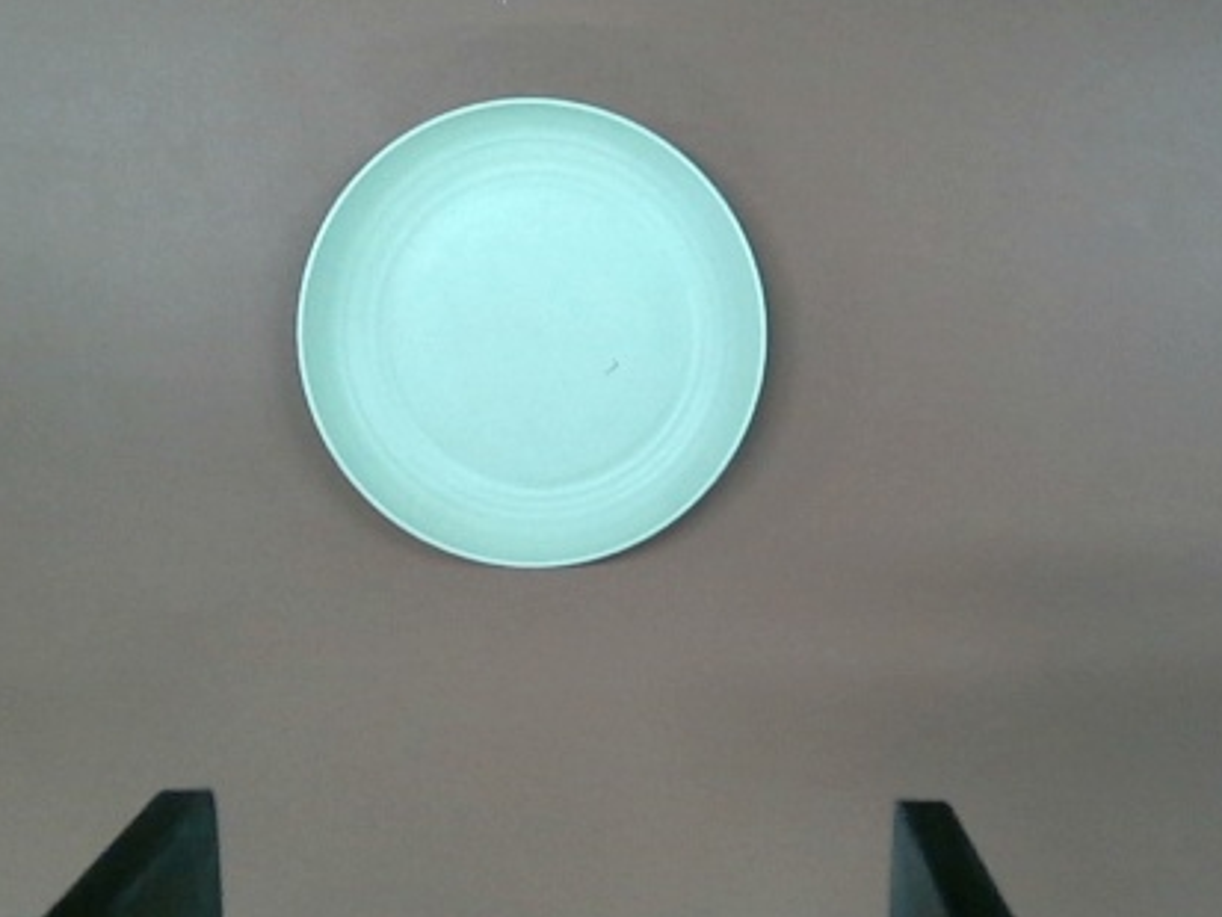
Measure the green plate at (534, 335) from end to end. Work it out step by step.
Real size ≈ 22.7 cm
Endpoints: (364, 167), (699, 502)
Size in pixels = √((699 − 364)² + (502 − 167)²) = 474 px
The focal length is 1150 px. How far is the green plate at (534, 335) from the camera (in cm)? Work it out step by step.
Depth = focal length × real size / size in pixels = 1150 × 22.7 / 474 = 55.1 cm
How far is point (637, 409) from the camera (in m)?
0.566
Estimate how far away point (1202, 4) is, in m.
0.557
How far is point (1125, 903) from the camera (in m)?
0.578
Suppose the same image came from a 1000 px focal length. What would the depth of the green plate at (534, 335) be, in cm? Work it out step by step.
Depth = focal length × real size / size in pixels = 1000 × 22.7 / 474 = 47.9 cm
